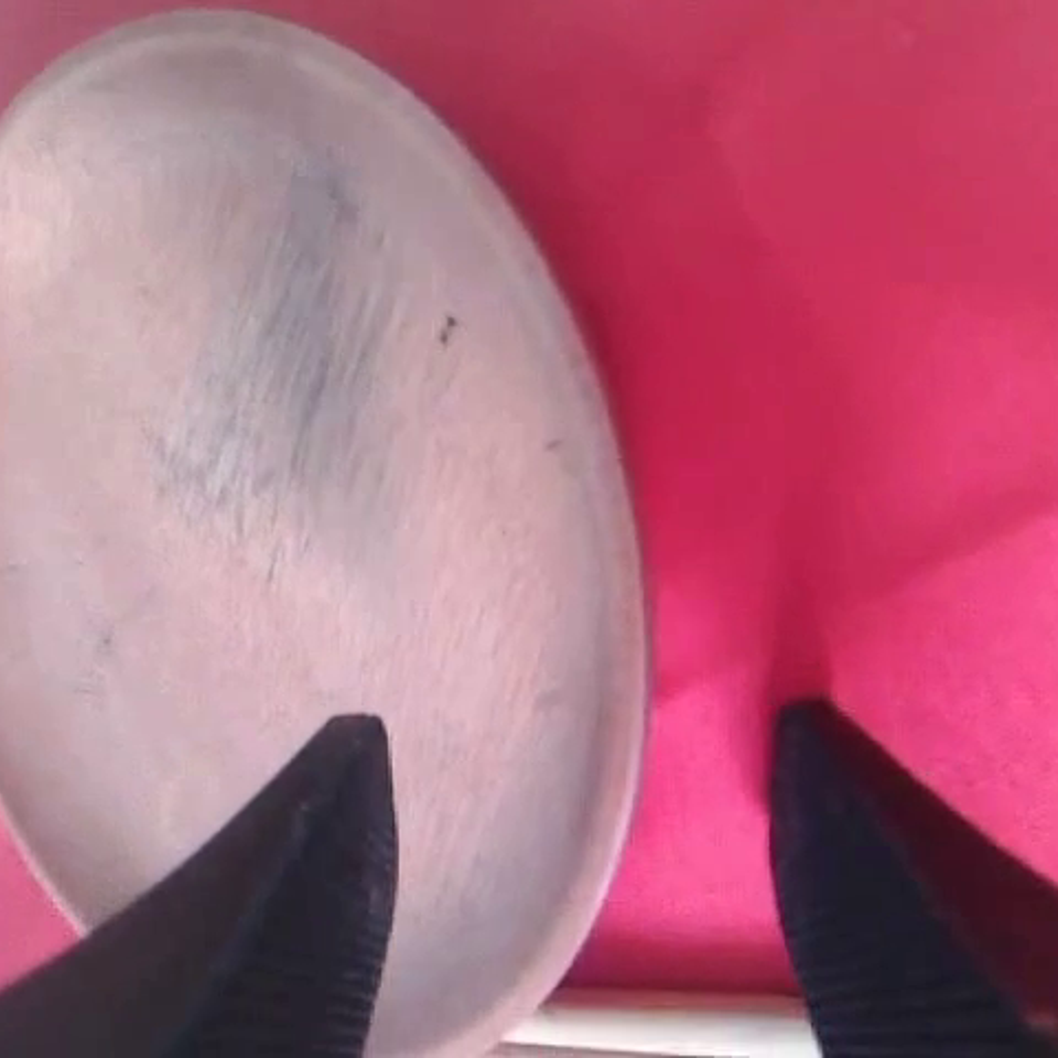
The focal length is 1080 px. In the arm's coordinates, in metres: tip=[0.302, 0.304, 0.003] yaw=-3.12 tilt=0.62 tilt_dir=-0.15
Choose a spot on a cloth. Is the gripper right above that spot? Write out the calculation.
Cloth: pixel (1015, 552)
Going straight down, the gripper lands at: (596, 780)
Offset right in the image: about 0.038 m
Offset up in the image: about 0.031 m
Image right, in the arm's axes = (cos(yaw), sin(yaw)) = (cos(-3.12), sin(-3.12)) = (-1.000, -0.022)
Image up, in the arm's axes = (-sin(yaw), cos(yaw)) = (0.022, -1.000)
Move = offset right * image right + offset up * image up = 0.038 * (-1.000, -0.022) + 0.031 * (0.022, -1.000) = (-0.037, -0.032) m
New position = tip + move = (0.302, 0.304) + (-0.037, -0.032) = (0.265, 0.272) m
Length of the move = sqrt((-0.037)^2 + (-0.032)^2) = 0.049 m
Lined up (within 0.02 m)? 0.049 >= 0.02, so no
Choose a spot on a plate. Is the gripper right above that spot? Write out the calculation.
Plate: pixel (241, 483)
Going straight down, the gripper lands at: (596, 780)
Offset right in the image: about -0.068 m
Offset up in the image: about 0.021 m
Image right, in the arm's axes = (cos(yaw), sin(yaw)) = (cos(-3.12), sin(-3.12)) = (-1.000, -0.022)
Image up, in the arm's axes = (-sin(yaw), cos(yaw)) = (0.022, -1.000)
Move = offset right * image right + offset up * image up = -0.068 * (-1.000, -0.022) + 0.021 * (0.022, -1.000) = (0.068, -0.020) m
New position = tip + move = (0.302, 0.304) + (0.068, -0.020) = (0.370, 0.284) m
Length of the move = sqrt(0.068^2 + (-0.020)^2) = 0.071 m
Lined up (within 0.02 m)? 0.071 >= 0.02, so no
